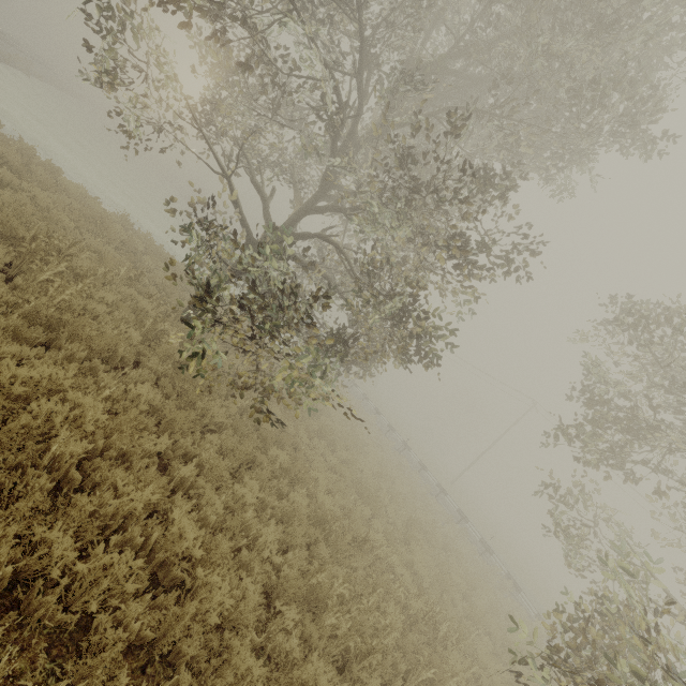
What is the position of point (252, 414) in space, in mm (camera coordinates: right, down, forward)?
(-1683, 1325, 6375)

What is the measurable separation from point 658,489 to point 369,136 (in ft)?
40.3

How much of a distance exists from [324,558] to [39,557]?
15.6 feet

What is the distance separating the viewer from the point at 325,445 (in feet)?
39.7

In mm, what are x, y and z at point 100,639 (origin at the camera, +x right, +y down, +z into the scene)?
(-2269, 2769, 3205)

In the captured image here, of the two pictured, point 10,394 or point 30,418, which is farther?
point 10,394

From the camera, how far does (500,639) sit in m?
11.3

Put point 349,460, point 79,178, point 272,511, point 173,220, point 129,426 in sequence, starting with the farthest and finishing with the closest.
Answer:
point 173,220, point 79,178, point 349,460, point 272,511, point 129,426

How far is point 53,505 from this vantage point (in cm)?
379

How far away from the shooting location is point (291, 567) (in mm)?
5699

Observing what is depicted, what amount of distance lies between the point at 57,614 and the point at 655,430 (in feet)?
38.6

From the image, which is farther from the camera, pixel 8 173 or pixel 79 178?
pixel 79 178

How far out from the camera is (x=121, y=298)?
8.62m

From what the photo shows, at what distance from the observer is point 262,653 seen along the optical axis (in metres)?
4.40

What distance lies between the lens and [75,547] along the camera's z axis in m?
3.27

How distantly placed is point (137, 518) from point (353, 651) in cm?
350

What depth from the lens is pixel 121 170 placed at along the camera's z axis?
32312 millimetres

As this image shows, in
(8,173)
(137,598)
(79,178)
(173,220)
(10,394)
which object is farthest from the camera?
(173,220)

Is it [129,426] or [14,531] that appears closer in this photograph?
[14,531]

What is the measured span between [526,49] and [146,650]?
11.8 meters
